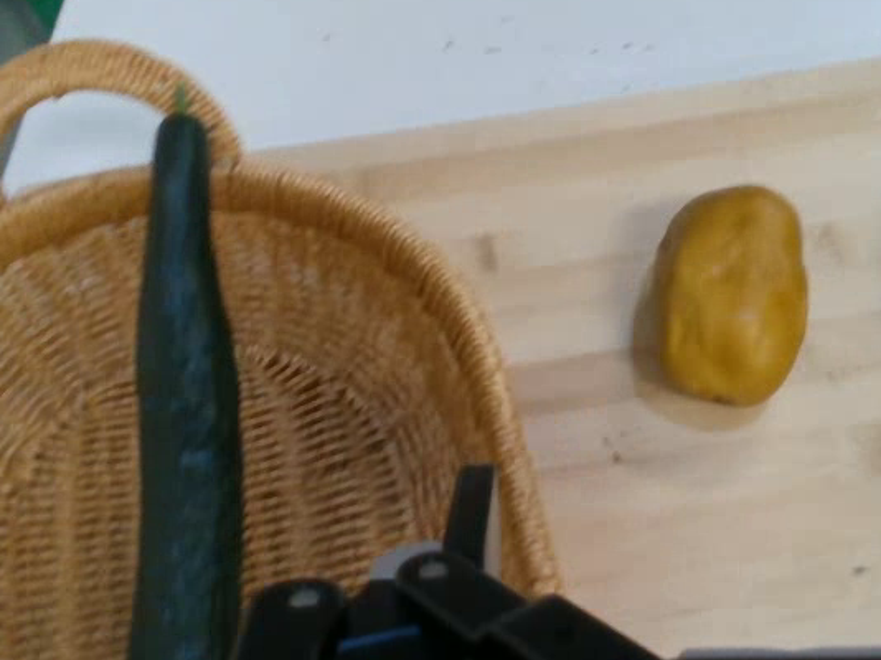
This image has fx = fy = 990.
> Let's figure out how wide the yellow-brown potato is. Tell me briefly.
About 60mm, judging by the image.
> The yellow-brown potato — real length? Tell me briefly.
Around 90mm long.
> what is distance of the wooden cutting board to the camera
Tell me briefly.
It's about 486mm away.
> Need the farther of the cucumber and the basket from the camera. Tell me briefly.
It's the basket.
